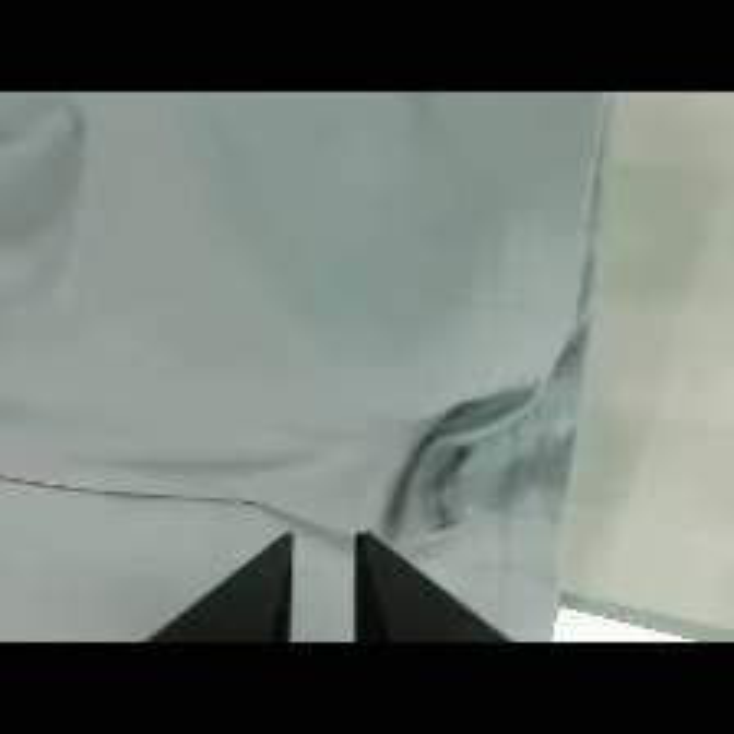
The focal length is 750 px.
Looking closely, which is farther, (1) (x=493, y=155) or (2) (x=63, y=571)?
(2) (x=63, y=571)

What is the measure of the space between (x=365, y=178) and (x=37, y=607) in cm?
27.2

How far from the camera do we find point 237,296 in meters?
0.285

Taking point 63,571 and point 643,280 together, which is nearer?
point 643,280

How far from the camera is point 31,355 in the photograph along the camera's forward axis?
1.051ft

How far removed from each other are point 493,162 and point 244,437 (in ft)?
0.469

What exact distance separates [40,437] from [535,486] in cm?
21.4

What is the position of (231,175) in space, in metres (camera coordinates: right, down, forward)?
(-0.031, -0.083, 0.266)

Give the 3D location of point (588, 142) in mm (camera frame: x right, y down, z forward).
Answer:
(84, -82, 233)

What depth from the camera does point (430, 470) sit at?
29.3 centimetres

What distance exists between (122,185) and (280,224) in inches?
2.43

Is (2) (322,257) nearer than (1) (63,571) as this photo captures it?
Yes

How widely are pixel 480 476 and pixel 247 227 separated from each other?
12.8 centimetres

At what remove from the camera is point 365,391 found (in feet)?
0.941

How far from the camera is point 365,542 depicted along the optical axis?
0.614 feet

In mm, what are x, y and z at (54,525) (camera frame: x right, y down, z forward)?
(-126, 56, 358)

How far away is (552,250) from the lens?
9.79 inches

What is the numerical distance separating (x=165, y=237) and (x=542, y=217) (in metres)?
0.136

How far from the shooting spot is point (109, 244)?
0.289 m

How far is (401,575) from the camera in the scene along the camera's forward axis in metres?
0.164

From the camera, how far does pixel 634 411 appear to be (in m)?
0.262
